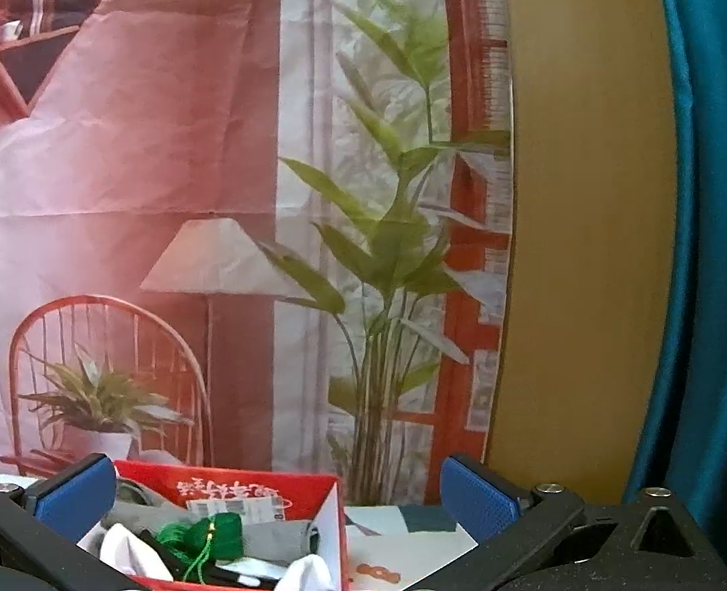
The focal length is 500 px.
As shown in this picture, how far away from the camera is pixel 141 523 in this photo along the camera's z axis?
0.527 metres

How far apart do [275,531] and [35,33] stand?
0.981m

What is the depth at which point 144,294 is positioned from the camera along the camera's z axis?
2.677ft

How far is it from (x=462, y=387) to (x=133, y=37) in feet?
2.844

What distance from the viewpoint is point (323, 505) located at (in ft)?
2.065

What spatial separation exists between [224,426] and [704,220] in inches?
34.75

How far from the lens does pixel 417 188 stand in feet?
2.704

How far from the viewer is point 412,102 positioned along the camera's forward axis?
2.624 ft

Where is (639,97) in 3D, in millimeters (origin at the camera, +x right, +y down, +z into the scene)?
(513, -364, 758)

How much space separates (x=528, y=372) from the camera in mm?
865

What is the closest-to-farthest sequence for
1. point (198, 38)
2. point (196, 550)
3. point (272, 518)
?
1. point (196, 550)
2. point (272, 518)
3. point (198, 38)

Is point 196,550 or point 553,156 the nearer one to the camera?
point 196,550

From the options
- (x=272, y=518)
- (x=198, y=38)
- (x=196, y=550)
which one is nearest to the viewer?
(x=196, y=550)

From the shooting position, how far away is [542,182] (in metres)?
0.815

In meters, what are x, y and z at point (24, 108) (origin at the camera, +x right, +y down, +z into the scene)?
(-0.622, -0.377, 0.741)

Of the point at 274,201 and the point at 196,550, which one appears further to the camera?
the point at 274,201

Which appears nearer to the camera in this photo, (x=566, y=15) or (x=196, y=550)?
(x=196, y=550)

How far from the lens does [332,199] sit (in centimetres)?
81.7

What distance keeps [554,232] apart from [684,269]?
24.4 cm

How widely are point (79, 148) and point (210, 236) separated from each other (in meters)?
0.301

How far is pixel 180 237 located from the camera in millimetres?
806

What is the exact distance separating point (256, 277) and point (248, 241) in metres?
0.063

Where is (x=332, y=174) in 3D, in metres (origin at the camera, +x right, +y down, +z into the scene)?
(-0.048, -0.200, 0.810)
